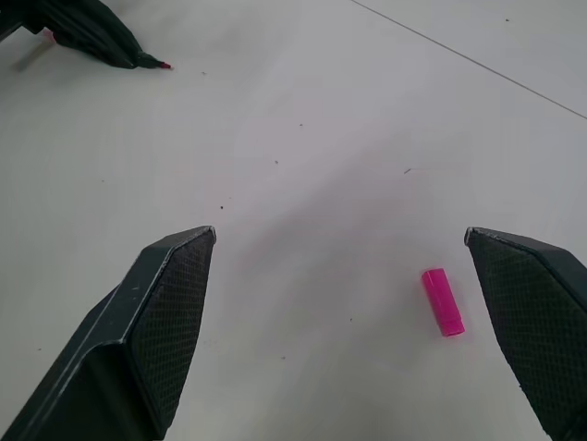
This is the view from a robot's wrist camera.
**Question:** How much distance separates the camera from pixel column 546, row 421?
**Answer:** 7.0 cm

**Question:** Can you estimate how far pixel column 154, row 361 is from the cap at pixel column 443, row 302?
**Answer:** 13.9 cm

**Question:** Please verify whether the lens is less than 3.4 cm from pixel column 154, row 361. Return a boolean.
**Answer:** False

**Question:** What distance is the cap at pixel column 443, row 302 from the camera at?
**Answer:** 16.7 cm

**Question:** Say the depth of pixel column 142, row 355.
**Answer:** 6.1 cm

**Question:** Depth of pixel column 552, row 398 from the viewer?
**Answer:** 6.9 cm

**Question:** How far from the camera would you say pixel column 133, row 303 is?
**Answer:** 6.2 cm

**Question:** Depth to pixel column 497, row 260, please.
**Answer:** 8.8 cm

